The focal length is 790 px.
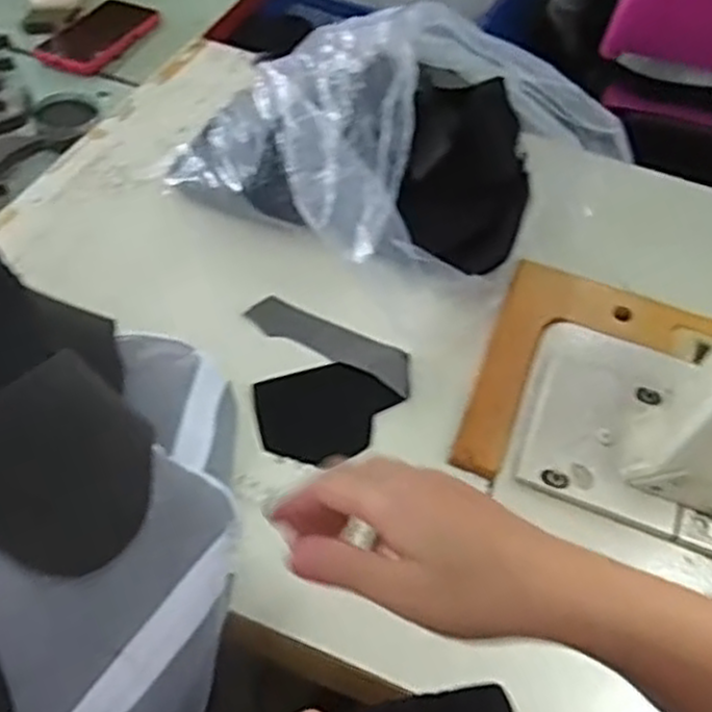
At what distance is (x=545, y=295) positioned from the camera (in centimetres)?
60.6

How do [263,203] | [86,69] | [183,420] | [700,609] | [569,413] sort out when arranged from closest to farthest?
[700,609] → [183,420] → [569,413] → [263,203] → [86,69]

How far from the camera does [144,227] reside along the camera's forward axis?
2.094 feet

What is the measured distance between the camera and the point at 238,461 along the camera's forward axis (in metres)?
0.515

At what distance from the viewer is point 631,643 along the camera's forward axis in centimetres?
31.6

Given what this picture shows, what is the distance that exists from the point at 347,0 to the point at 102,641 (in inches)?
50.52

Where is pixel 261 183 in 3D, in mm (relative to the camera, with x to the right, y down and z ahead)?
(-74, -135, 617)

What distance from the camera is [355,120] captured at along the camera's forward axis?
1.854 feet

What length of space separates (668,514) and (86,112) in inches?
25.73

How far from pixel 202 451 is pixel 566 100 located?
0.409m

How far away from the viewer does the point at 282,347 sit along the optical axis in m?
0.580

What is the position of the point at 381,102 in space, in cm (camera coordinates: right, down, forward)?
(1.7, -17.8, 55.4)

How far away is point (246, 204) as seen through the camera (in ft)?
2.076

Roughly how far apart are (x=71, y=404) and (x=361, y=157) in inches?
10.59

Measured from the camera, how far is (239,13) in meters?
1.060

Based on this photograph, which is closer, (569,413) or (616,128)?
(569,413)

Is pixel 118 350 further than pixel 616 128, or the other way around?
pixel 616 128

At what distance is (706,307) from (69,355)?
48.8cm

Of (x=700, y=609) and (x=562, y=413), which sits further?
(x=562, y=413)

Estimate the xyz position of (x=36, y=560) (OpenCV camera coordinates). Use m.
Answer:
(-0.157, 0.100, 0.388)

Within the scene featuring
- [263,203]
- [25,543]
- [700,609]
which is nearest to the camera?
[700,609]

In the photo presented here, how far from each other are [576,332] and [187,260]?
301 mm

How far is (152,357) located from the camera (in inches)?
20.13
